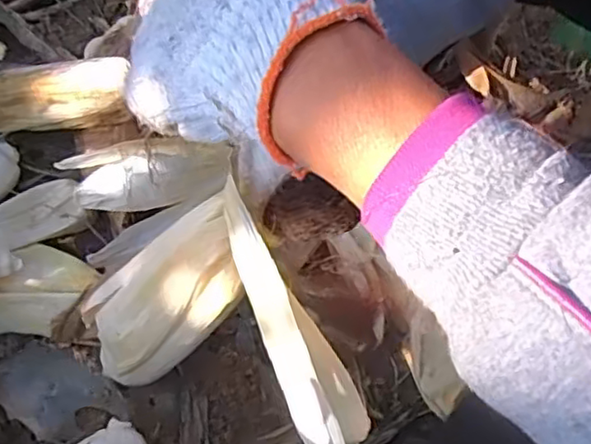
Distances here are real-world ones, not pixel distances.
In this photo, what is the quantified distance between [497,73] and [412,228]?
0.600 m

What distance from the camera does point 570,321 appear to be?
0.169 metres

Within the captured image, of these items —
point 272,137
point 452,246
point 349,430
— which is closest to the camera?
point 452,246

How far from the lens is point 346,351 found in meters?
0.664

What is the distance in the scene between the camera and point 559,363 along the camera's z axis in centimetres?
16.9

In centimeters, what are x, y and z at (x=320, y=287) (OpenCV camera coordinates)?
(2.5, 6.8, 68.1)

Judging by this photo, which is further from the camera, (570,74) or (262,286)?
(570,74)

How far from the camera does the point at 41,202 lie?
2.279 feet

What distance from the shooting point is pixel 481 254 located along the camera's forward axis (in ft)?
0.606

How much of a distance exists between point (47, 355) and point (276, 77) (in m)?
0.524

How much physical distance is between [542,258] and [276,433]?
1.619 ft

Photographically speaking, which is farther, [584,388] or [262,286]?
[262,286]

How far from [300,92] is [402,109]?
0.112 ft

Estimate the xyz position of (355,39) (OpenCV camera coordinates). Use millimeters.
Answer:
(20, -62, 220)

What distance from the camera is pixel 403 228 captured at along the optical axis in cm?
20.1

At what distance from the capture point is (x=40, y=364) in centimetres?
63.6

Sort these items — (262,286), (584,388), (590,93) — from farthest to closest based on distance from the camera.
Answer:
1. (590,93)
2. (262,286)
3. (584,388)

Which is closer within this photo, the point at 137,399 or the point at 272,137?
the point at 272,137

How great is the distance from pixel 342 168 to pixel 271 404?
0.486 meters

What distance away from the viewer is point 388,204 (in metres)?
0.203

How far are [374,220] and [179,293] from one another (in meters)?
0.306

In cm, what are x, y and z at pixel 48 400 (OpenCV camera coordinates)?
(-23.4, 17.0, 60.6)

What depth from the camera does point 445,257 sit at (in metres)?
0.195
